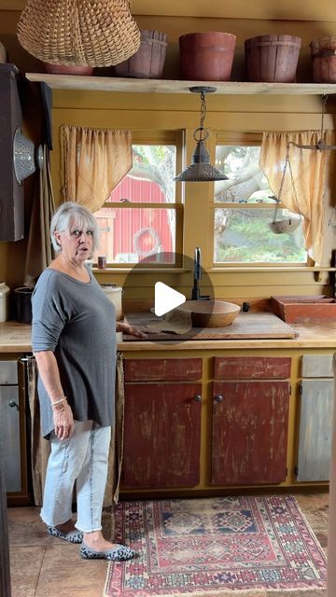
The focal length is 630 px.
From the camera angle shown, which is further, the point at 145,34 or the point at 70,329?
the point at 145,34

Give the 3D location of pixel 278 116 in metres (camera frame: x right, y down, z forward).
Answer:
(0.64, -1.06, 3.67)

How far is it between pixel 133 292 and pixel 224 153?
982 millimetres

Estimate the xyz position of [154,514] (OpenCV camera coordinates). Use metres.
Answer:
(-0.07, 1.11, 3.24)

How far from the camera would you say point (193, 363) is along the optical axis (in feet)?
10.6

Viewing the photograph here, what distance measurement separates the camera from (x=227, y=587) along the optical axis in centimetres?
268

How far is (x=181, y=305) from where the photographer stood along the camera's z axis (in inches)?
141

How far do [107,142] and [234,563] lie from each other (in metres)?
2.31

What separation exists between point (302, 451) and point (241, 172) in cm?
165

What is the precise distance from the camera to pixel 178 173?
12.2 feet

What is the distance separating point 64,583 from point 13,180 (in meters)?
1.93

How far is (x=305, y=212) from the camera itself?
3.77 metres

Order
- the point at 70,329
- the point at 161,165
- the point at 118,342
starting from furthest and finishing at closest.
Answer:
1. the point at 161,165
2. the point at 118,342
3. the point at 70,329

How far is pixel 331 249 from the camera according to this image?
3.85 m

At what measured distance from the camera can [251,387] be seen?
3279 millimetres

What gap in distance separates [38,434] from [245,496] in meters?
1.16

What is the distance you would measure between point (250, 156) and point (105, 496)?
6.89ft

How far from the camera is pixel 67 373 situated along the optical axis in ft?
8.84

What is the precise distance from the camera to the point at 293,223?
3615 mm

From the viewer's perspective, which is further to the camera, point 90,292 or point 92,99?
point 92,99

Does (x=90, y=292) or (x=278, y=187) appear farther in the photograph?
(x=278, y=187)

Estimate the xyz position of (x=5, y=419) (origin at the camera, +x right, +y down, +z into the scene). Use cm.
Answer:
(-82, 61, 319)

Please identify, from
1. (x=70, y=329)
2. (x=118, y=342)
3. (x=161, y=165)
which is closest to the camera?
(x=70, y=329)
